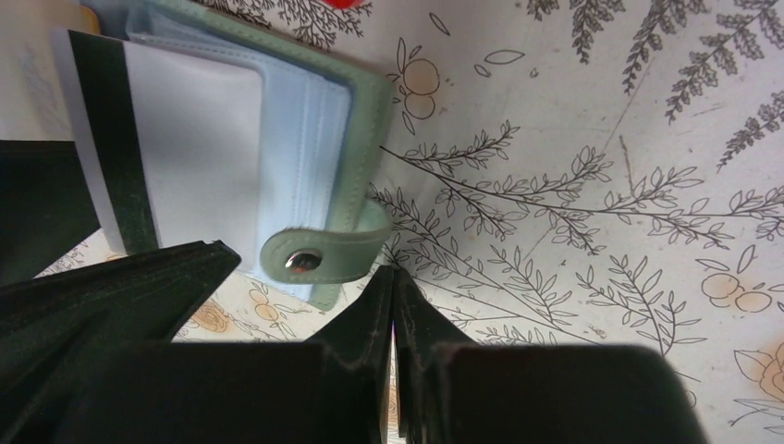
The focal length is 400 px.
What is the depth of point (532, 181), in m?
0.115
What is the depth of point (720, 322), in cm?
12.2
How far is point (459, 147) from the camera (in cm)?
11.6
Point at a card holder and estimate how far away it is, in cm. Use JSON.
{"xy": [238, 159], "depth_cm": 12.8}
